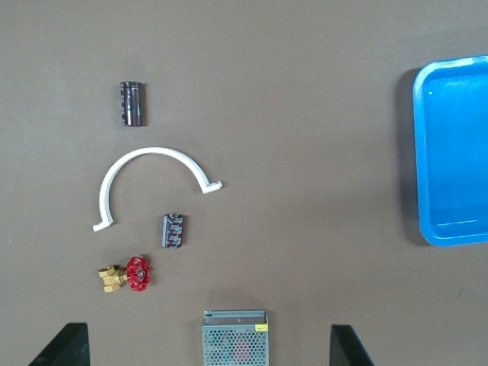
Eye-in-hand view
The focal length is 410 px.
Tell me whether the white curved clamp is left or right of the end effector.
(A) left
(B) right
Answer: (A)
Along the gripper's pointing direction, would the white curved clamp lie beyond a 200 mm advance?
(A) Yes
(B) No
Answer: (A)
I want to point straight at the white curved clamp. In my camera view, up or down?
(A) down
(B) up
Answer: (B)
